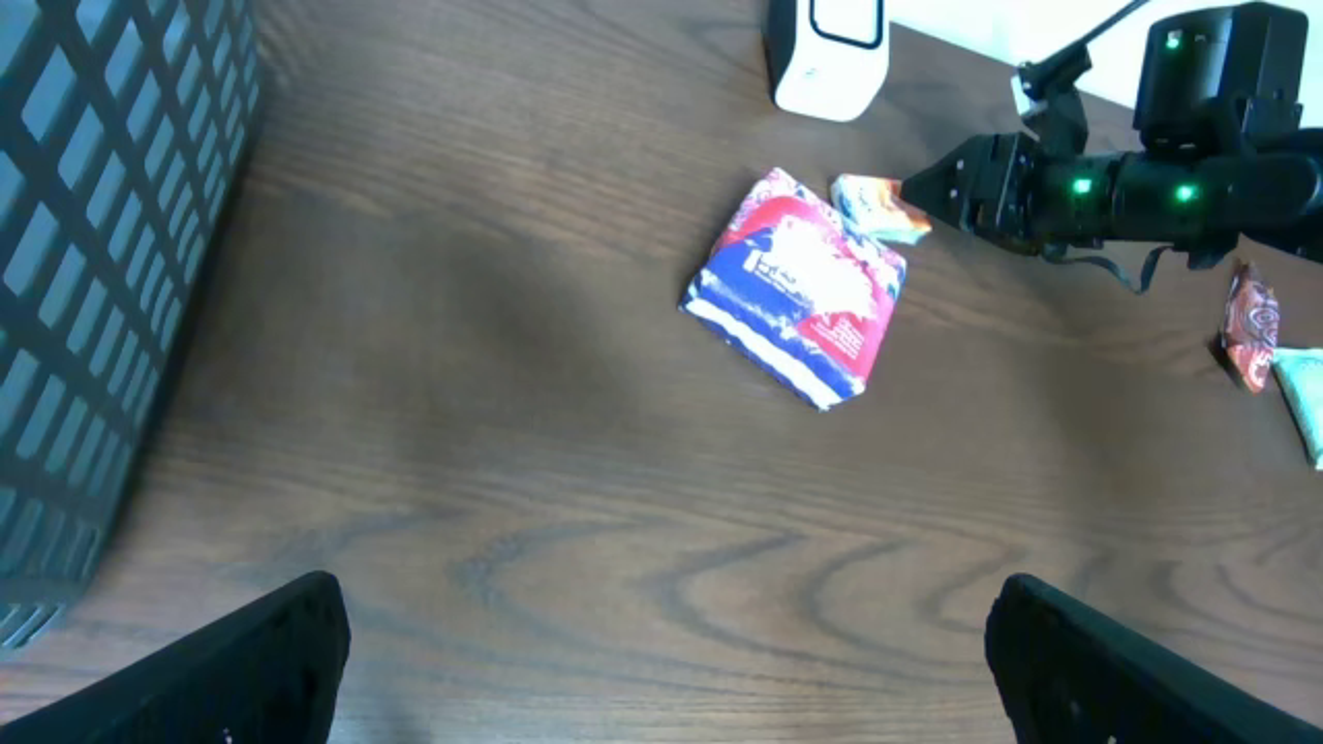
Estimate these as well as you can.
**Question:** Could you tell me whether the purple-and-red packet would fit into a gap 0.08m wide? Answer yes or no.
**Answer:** No

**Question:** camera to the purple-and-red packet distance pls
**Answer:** Roughly 0.449m

